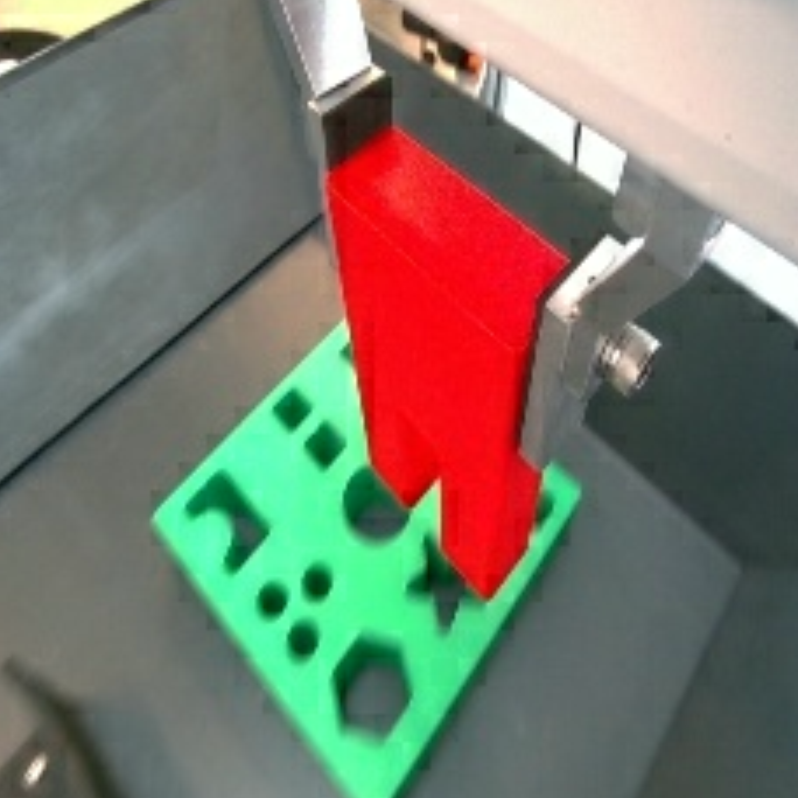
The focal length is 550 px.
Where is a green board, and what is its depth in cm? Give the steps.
Position in the image: (330, 589)
Endpoints: (198, 474), (482, 660)
Span in pixels = √((482 − 198)² + (660 − 474)²) = 339 px
Real span ≈ 23.5 cm
Distance from the camera = focal length × real span / span in pixels = 550 × 23.5 / 339 = 38.1 cm
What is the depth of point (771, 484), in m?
0.403
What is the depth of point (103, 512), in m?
0.455
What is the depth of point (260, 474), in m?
0.418
